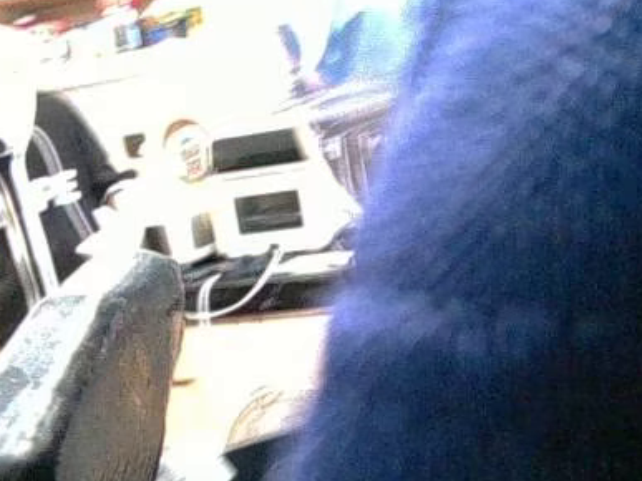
**Estimate depth: the spot at column 581, row 52. Report lengths in millimeters. Use a full sentence.**
The z-distance from the camera to the spot at column 581, row 52 is 57 millimeters.

**Depth reading at the spot at column 123, row 296 (millimeters)? Use a full sentence.**
The spot at column 123, row 296 lies at roughly 74 millimeters from the camera.

**From the camera, how far is the spot at column 609, row 50 (millimeters)? Use a full sentence.**
The depth at the spot at column 609, row 50 is 57 millimeters.

**depth of the spot at column 73, row 345
Report lengths in millimeters. Use a full sentence.**
Along the camera's viewing axis, the spot at column 73, row 345 is 65 millimeters out.

**How far into the scene is the spot at column 58, row 455, counting from the camera (millimeters)? Use a full sentence.**
Measured from the camera, the spot at column 58, row 455 is 57 millimeters away.

**How far does the spot at column 58, row 455 sit from the spot at column 609, row 50 (millimeters)? Use a full sentence.**
The spot at column 609, row 50 and the spot at column 58, row 455 are 58 millimeters apart.

**Measure the straight-line distance from the spot at column 73, row 345 to the spot at column 123, row 471. Report lengths in millimeters. Use a full sentence.**
The estimated distance from the spot at column 123, row 471 to the spot at column 73, row 345 is 15 millimeters.

**what is distance of the spot at column 123, row 471 to the camera
Report lengths in millimeters. Use a full sentence.**
From the viewpoint of this photo, the spot at column 123, row 471 is 69 millimeters away.

